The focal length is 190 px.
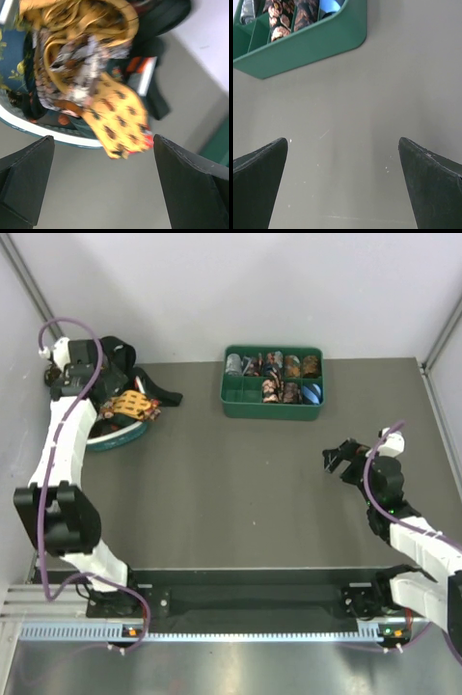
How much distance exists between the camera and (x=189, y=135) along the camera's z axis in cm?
45.6

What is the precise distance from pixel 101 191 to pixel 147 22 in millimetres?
324

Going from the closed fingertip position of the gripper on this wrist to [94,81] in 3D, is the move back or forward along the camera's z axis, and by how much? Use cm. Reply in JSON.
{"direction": "forward", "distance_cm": 7.2}

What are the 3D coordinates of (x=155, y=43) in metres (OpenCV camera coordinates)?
(0.067, -0.118, 0.313)

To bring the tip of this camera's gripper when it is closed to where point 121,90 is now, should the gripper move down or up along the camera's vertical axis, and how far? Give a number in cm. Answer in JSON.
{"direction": "up", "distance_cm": 5.1}

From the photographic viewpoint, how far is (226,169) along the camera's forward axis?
0.083m

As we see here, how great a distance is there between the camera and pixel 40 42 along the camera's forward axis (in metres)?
0.235

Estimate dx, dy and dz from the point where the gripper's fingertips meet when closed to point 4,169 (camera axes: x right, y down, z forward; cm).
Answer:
(-3.9, 0.4, -7.2)

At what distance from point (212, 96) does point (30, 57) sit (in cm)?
43.1

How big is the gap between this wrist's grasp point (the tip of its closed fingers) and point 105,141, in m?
0.102

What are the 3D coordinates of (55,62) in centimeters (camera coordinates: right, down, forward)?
(-7.5, -6.6, 23.1)

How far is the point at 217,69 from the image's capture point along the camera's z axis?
0.461m

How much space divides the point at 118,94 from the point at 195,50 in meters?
0.306

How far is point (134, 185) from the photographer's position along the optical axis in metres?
0.410

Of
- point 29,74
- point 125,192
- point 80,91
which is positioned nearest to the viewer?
point 80,91

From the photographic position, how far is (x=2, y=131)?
32.4cm

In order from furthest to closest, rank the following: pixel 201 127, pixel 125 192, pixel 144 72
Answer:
pixel 201 127
pixel 125 192
pixel 144 72

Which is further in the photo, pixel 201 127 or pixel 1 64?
pixel 201 127

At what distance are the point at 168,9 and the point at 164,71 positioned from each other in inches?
6.79

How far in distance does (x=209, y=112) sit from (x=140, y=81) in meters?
0.257

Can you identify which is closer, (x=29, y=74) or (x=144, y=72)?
(x=29, y=74)

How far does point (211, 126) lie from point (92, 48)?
1.268 feet

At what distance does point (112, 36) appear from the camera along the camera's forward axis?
0.814 feet

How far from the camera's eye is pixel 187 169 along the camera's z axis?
0.293 ft

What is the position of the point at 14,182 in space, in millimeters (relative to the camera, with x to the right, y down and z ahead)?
(-45, 31, 81)

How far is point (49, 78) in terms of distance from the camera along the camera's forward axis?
237 mm

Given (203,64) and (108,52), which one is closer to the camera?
(108,52)
